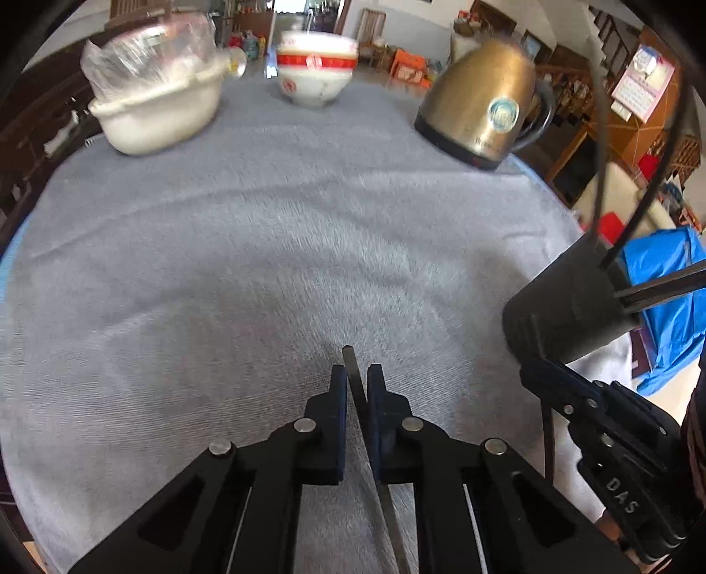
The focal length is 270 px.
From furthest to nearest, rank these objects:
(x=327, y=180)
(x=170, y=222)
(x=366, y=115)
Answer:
(x=366, y=115), (x=327, y=180), (x=170, y=222)

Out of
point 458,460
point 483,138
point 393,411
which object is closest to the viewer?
point 458,460

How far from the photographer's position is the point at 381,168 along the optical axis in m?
0.262

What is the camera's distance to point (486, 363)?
0.177m

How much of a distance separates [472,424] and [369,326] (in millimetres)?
95

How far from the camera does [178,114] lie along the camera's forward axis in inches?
7.38

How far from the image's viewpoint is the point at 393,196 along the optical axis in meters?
0.241

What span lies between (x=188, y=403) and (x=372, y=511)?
11.6cm

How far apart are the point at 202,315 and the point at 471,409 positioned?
182 millimetres

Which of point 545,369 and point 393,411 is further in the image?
point 545,369

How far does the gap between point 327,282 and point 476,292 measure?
0.403ft

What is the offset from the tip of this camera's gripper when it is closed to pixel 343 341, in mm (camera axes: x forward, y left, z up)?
(31, 5, 12)

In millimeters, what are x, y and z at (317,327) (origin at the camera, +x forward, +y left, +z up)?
(162, 21, -15)

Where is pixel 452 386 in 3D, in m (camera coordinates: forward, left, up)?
(0.163, -0.065, -0.054)

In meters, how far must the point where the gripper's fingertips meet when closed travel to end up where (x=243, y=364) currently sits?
0.061

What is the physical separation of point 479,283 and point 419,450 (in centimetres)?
18.1

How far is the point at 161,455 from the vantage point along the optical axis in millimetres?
102

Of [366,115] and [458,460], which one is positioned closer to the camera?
[458,460]

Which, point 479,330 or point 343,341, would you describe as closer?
point 343,341

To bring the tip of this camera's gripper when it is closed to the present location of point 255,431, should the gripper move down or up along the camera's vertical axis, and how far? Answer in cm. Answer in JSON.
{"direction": "down", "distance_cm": 3.2}

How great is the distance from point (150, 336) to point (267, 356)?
0.078 meters

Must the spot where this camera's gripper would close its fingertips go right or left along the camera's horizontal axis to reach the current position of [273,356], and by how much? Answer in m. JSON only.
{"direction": "left", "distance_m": 0.044}

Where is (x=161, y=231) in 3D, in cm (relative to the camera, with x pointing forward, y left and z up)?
(16.7, 14.8, 5.6)

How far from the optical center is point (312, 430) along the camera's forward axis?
0.077 meters

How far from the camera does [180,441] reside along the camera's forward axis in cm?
11.0

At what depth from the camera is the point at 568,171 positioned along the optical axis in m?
1.452

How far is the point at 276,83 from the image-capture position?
36.0 centimetres
